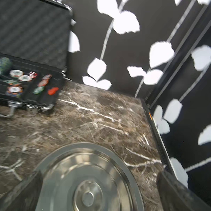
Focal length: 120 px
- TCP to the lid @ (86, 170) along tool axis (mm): 135
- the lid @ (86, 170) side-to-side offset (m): left 0.031
